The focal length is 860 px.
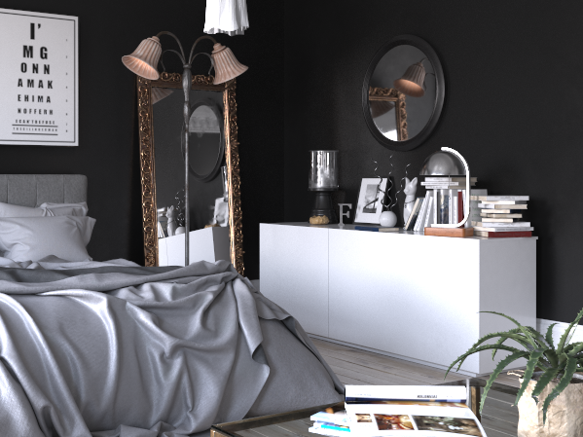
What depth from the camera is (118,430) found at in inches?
158

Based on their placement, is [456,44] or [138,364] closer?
[138,364]

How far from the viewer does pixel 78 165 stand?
6.94m

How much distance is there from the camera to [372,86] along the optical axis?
7.15m

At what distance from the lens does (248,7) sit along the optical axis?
25.9 feet

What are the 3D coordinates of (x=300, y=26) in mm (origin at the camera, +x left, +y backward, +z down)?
(-81, -7945, -1775)

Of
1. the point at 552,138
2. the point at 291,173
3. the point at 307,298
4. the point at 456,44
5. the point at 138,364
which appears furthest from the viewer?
the point at 291,173

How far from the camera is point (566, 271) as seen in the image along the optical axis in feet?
18.9

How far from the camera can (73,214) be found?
6656mm

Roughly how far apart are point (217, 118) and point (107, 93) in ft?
3.48

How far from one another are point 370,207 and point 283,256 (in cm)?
81

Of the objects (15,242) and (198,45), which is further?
(198,45)

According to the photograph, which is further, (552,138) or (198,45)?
(198,45)

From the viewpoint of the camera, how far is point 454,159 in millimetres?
5741

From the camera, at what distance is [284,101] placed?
817 centimetres

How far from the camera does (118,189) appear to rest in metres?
7.17

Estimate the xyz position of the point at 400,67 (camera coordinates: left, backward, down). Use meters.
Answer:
(-0.86, -6.88, -1.20)

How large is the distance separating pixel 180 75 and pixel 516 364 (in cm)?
367

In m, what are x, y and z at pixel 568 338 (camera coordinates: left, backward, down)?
(-0.71, -2.29, 0.31)

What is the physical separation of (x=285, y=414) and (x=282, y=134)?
18.9ft

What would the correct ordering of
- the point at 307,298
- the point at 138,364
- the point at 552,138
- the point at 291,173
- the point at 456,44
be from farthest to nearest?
the point at 291,173, the point at 307,298, the point at 456,44, the point at 552,138, the point at 138,364

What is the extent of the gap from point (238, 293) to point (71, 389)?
1.12 meters

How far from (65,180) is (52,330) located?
2883 millimetres
